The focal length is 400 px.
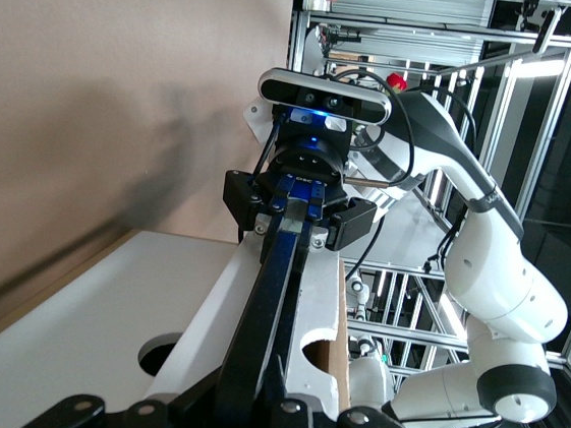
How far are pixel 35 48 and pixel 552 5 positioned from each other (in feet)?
4.664

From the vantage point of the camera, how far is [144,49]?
1.181ft

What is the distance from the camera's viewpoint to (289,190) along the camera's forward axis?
0.284m

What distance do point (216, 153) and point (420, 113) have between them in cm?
33.2

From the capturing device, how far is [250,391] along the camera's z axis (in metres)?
0.113

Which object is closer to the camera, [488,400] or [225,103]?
[488,400]

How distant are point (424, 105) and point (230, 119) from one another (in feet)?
1.195

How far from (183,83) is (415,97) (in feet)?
0.899

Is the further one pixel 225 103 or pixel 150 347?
pixel 225 103

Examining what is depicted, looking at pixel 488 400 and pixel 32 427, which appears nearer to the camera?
pixel 32 427

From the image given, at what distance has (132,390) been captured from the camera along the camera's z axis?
18.7cm

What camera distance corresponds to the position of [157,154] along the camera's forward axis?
0.421 m

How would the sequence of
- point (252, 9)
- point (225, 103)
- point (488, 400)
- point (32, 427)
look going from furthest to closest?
point (252, 9) > point (225, 103) > point (488, 400) > point (32, 427)

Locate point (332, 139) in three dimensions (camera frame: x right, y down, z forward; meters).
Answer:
(0.039, -0.061, 0.331)

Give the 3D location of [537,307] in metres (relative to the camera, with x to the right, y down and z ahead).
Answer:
(0.334, 0.124, 0.523)

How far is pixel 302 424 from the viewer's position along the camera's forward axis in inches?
4.05

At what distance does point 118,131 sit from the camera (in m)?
0.336

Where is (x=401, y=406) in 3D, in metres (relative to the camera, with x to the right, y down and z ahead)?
(0.208, 0.346, 0.700)

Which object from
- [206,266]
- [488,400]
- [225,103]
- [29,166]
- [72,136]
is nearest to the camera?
[29,166]

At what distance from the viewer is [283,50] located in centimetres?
127.8

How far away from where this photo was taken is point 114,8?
0.305 m

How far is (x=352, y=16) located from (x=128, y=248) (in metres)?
1.771

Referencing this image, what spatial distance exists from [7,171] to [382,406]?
729mm
